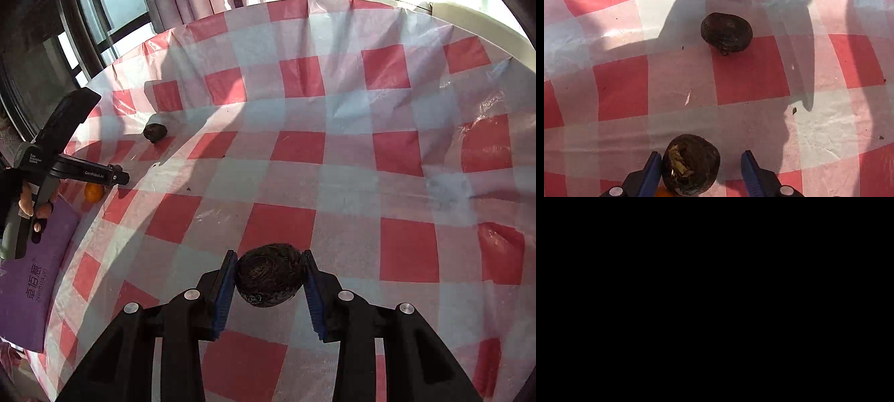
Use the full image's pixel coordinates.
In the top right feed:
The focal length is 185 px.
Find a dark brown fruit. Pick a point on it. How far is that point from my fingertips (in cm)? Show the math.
Where the fingertips would meet: at (701, 159), depth ≈ 13.1 cm
Dark brown fruit: at (691, 165), depth ≈ 11.0 cm
Forward = object depth - fingertip depth = 11.0 - 13.1 = -2.1 cm
Right of the fingertips ≈ -0.7 cm
Down from the fingertips ≈ -0.1 cm
Total distance = sqrt(forward^2 + right^2 + down^2) = sqrt((-2.1)^2 + (-0.7)^2 + (-0.1)^2) = 2.2 cm
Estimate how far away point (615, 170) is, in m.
0.14
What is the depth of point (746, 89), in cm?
13.5
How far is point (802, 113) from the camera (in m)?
0.12
